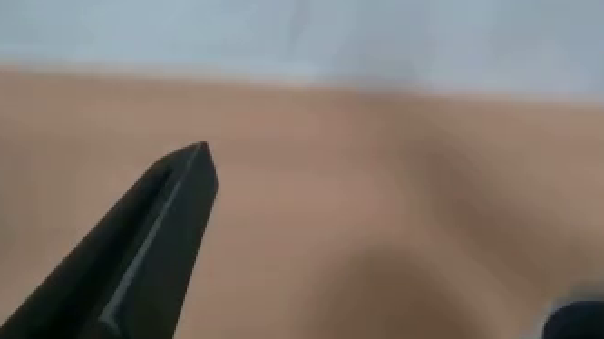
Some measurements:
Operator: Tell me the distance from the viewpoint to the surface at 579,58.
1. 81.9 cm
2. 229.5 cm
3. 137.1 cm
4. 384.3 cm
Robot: 1. 81.9 cm
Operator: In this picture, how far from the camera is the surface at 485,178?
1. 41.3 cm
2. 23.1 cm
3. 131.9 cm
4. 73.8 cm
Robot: 4. 73.8 cm
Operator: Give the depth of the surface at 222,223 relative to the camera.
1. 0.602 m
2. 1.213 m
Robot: 1. 0.602 m
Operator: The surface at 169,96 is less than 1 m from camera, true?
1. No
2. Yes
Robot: 2. Yes
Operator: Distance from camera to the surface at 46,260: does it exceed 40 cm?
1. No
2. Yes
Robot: 2. Yes
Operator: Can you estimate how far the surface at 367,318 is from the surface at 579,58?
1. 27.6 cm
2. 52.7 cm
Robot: 2. 52.7 cm
